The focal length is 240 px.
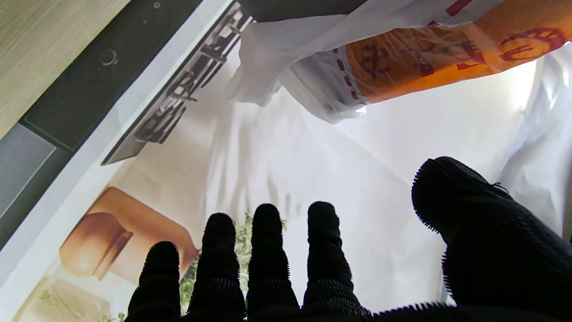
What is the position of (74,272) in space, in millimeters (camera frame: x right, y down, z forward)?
(-235, 126, 278)

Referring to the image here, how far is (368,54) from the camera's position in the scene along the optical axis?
11.2 centimetres

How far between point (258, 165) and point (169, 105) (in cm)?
14.1

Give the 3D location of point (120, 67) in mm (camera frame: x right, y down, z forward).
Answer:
(-202, -123, 313)

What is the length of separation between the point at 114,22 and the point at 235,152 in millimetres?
231

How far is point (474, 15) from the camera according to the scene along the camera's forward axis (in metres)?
0.074

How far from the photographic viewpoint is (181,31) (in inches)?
13.23

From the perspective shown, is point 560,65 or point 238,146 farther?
point 560,65

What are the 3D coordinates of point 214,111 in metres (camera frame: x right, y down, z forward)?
(-0.087, -0.070, 0.336)

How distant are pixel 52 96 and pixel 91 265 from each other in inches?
8.16

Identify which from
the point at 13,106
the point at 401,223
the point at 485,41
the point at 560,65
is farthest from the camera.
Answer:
the point at 560,65

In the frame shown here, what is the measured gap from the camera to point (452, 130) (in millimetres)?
429

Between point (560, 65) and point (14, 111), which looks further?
point (560, 65)

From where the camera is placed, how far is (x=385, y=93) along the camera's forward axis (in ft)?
0.403

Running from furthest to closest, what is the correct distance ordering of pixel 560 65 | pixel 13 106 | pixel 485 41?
pixel 560 65
pixel 13 106
pixel 485 41

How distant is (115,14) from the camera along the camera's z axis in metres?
0.310

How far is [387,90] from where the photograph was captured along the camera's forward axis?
4.74 inches

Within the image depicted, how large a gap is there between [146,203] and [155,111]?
119mm

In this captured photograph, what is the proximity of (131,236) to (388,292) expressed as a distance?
36.9 centimetres

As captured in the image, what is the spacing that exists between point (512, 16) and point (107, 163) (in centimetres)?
35.9

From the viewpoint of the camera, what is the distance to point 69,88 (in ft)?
0.968

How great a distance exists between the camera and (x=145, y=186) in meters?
0.304

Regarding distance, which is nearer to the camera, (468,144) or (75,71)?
(75,71)
